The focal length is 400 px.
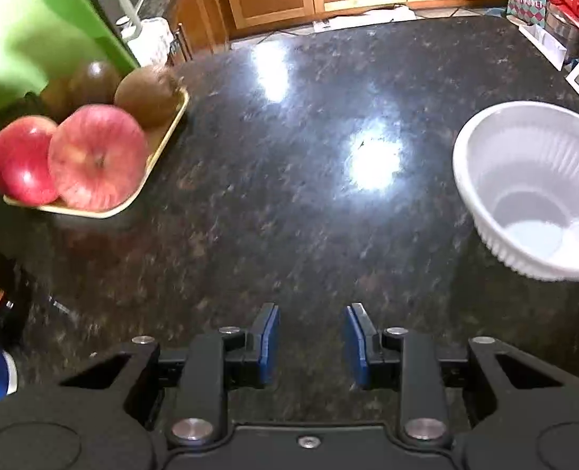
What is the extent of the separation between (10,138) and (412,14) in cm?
254.3

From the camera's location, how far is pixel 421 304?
0.743 feet

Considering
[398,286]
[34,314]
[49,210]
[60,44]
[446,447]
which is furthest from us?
[60,44]

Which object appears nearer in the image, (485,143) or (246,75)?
(485,143)

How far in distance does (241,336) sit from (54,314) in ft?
0.768

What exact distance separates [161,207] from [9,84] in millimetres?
313

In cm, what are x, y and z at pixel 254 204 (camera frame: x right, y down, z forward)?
(-2.5, -2.2, 28.7)

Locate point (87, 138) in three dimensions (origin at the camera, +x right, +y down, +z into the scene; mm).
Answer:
(-144, -67, 247)

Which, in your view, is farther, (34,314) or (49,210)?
(49,210)

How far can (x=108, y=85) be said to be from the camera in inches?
13.45

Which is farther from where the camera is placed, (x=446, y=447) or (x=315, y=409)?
(x=315, y=409)

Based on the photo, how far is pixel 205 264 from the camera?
0.268 m

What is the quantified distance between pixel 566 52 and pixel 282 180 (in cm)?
193.8

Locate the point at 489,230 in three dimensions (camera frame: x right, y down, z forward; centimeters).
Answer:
(10.2, -0.2, 18.3)

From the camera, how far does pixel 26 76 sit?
14.89 inches

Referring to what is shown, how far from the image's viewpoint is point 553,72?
318mm

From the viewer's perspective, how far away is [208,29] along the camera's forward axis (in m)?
1.576

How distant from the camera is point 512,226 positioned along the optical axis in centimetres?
24.0

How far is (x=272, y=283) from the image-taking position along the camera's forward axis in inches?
9.91

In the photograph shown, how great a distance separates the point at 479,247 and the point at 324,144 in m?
0.144

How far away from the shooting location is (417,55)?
0.356m

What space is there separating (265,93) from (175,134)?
9.2 cm

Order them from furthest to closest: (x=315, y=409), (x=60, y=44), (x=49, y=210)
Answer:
(x=60, y=44) → (x=49, y=210) → (x=315, y=409)
